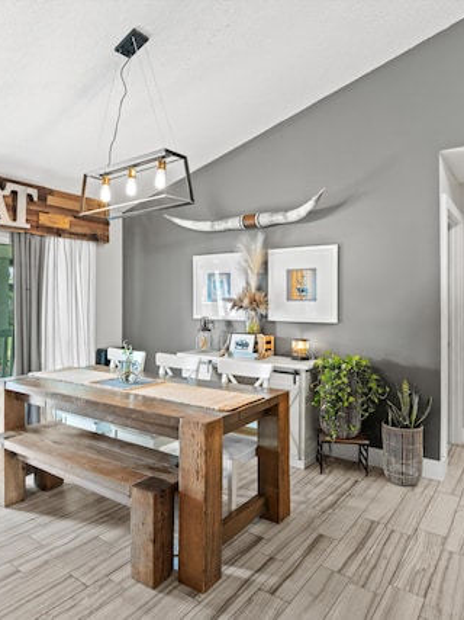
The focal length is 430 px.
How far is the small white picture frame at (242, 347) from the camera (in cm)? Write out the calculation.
Edges: (228, 346), (256, 346)
True size ≈ 25.2 cm
Size in the image = 256 - 228 = 28 px
Depth = focal length × true size / size in the image = 430 × 25.2 / 28 = 387.0 cm
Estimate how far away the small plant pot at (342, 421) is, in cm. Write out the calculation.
Edges: (318, 420), (362, 420)
True size ≈ 32.7 cm
Size in the image = 362 - 318 = 44 px
Depth = focal length × true size / size in the image = 430 × 32.7 / 44 = 319.6 cm
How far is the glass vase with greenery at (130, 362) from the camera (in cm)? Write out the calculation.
Edges: (131, 344), (123, 382)
True size ≈ 25.6 cm
Size in the image = √((131 - 123)² + (382 - 344)²) = 39 px
Depth = focal length × true size / size in the image = 430 × 25.6 / 39 = 282.3 cm
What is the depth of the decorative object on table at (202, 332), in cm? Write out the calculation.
Edges: (204, 317), (203, 351)
True size ≈ 34.3 cm
Size in the image = √((204 - 203)² + (351 - 317)²) = 34 px
Depth = focal length × true size / size in the image = 430 × 34.3 / 34 = 433.8 cm
